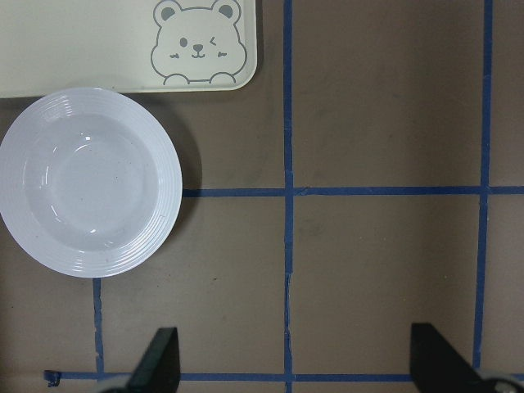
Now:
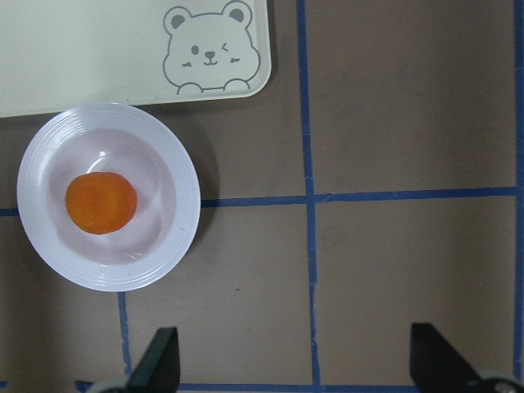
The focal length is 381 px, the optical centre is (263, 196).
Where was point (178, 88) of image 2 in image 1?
[164, 78]
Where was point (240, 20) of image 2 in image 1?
[229, 15]
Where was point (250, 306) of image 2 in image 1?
[227, 296]
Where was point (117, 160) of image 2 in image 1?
[101, 147]
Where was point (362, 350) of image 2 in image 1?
[334, 341]
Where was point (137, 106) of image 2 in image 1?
[124, 94]
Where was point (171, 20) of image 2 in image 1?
[161, 12]
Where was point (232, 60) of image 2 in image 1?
[219, 54]
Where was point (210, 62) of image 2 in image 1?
[198, 55]
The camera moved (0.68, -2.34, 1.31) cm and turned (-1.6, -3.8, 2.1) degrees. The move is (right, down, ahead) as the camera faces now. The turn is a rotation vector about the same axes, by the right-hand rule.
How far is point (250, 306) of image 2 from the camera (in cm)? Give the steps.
In image 1: (227, 296)
Lens distortion: small
With the camera's turn undone = (227, 296) rotated by (1.6, 3.8, -2.1) degrees = (256, 285)
Disparity in y = 285 - 306 = -21 px
Pixels from centre = 285 - 196 = 89 px
Depth = (focal length × move down - pixels from centre × move ahead) / disparity = (381 × (-2.34) - 89 × 1.31) / (-21) = (-891.54 - 116.59) / (-21) = -1008.13 / (-21) = 48.0 cm
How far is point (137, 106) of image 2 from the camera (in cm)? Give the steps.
In image 1: (124, 94)
Lens distortion: small
With the camera's turn undone = (124, 94) rotated by (1.6, 3.8, -2.1) degrees = (147, 90)
Disparity in y = 90 - 106 = -16 px
Pixels from centre = 90 - 196 = -106 px
Depth = (focal length × move down - pixels from centre × move ahead) / disparity = (381 × (-2.34) - (-106) × 1.31) / (-16) = (-891.54 - (-138.86)) / (-16) = -752.68 / (-16) = 47.0 cm
